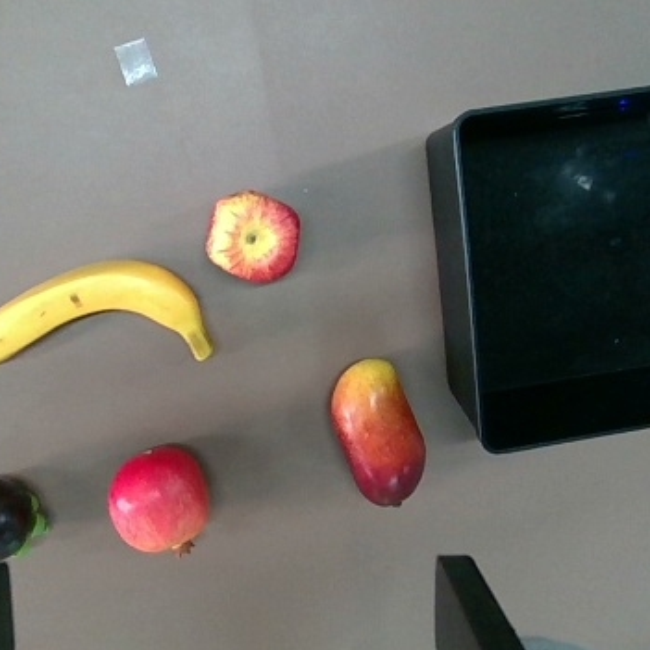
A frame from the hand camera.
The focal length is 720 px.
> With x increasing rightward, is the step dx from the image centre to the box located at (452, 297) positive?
yes
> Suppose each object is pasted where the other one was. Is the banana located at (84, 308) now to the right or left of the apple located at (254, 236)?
right
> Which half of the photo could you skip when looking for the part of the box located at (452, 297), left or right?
left
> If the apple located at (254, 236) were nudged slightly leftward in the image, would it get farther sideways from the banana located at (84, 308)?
no
